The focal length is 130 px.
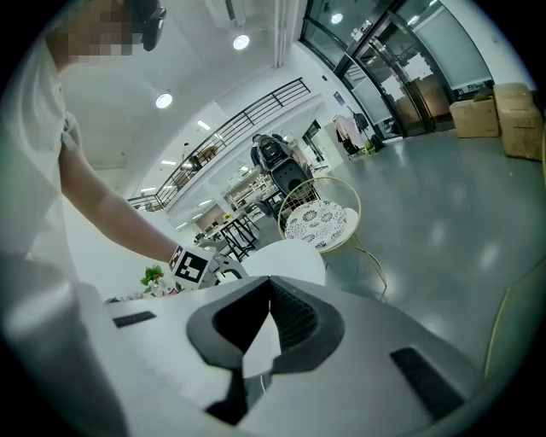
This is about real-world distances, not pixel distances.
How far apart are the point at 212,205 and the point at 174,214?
175.7 centimetres

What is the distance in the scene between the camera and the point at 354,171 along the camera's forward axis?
9.284 ft

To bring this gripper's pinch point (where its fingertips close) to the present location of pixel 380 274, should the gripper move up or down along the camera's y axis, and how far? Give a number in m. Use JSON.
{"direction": "down", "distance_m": 0.361}

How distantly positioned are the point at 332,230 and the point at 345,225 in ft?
0.246

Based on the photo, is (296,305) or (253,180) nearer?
(296,305)

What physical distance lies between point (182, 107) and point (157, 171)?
2.792 meters

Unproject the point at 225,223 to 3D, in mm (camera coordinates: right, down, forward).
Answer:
(-950, 170, 2545)

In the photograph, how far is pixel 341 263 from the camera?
1020 mm

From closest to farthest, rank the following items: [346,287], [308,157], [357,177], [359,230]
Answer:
[346,287]
[359,230]
[357,177]
[308,157]

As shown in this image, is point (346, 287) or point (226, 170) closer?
point (346, 287)

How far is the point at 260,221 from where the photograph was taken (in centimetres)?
427.8

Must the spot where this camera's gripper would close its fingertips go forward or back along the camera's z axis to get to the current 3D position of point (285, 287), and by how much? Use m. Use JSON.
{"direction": "back", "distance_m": 0.023}

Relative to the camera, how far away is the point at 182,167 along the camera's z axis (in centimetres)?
436.8

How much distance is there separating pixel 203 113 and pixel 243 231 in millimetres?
4687

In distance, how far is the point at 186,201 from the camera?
4591 mm

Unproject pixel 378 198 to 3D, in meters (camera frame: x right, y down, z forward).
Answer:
(1.427, -0.221, 1.437)

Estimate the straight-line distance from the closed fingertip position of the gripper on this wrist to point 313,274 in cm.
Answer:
21.8

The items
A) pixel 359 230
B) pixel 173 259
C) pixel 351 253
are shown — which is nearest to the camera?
pixel 173 259

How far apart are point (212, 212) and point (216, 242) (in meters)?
3.835

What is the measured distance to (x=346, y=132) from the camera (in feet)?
10.558

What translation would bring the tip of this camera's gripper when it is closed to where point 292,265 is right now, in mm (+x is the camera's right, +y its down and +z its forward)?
(65, 95, 251)

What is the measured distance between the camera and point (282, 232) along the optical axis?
882 millimetres

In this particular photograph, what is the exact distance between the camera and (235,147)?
3980 mm

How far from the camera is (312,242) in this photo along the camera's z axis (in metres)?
0.689

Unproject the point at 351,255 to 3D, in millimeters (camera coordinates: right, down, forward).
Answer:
(709, 363, 1012)

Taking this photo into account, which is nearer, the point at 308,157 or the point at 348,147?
the point at 348,147

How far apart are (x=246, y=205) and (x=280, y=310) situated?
4.504 metres
